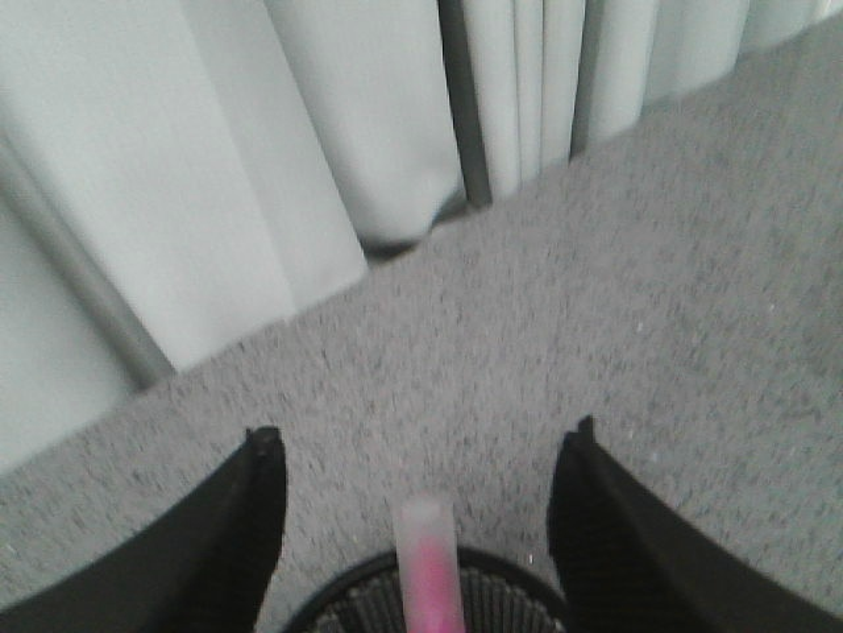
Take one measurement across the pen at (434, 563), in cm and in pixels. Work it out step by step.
True span ≈ 1.5 cm
Opposite edges: (398, 568), (459, 561)
Apparent span = √((459 − 398)² + (568 − 561)²) = 61 px
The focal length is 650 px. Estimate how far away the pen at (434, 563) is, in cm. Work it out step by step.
Distance = focal length × true span / apparent span = 650 × 1.5 / 61 = 16.0 cm
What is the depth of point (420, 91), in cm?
39.1
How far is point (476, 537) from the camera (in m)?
0.273
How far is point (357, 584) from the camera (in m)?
0.169
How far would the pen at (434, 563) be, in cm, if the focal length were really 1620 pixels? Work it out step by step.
Distance = focal length × true span / apparent span = 1620 × 1.5 / 61 = 39.8 cm
